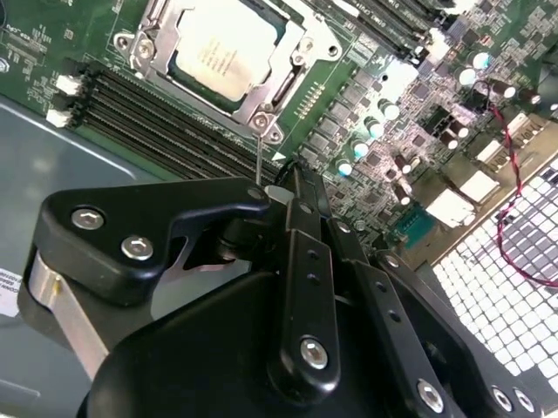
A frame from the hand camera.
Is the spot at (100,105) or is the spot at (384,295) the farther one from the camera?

spot at (100,105)

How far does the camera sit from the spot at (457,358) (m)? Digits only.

0.091

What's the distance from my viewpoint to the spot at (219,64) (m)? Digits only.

0.177

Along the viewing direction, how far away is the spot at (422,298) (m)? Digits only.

0.107

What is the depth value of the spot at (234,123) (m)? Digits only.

0.198

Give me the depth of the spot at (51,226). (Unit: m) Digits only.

0.069

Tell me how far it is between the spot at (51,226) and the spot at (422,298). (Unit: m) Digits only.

0.101

